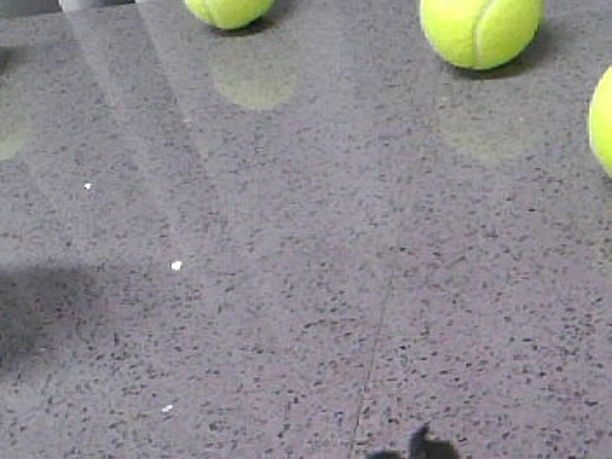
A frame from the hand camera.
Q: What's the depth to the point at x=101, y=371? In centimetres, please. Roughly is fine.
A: around 36 cm
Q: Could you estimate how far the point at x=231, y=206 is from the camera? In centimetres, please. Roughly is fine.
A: around 44 cm
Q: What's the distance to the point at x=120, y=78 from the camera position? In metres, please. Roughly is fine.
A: around 0.60 m
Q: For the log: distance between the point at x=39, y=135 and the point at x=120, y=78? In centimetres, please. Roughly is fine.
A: around 7 cm
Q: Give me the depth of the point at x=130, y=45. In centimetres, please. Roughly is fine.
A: around 64 cm
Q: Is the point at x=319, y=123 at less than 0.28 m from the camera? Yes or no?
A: no
